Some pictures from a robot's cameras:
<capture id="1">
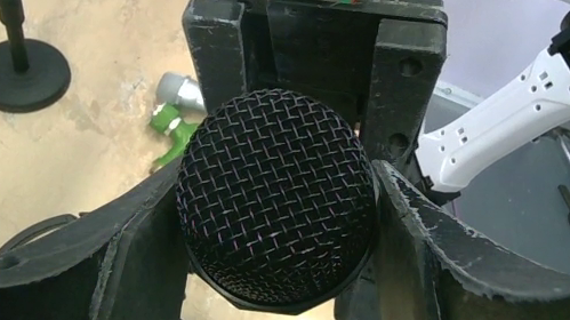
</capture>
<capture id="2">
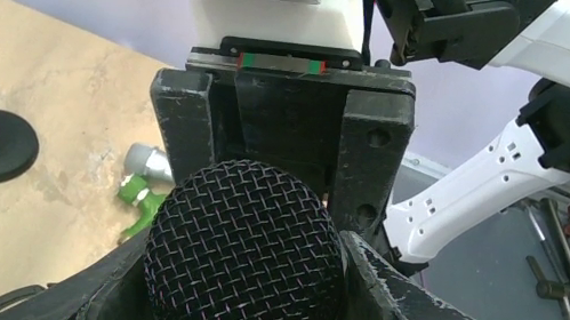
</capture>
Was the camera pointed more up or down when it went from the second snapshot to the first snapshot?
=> down
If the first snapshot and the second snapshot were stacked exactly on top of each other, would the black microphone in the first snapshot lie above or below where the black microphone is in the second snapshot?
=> above
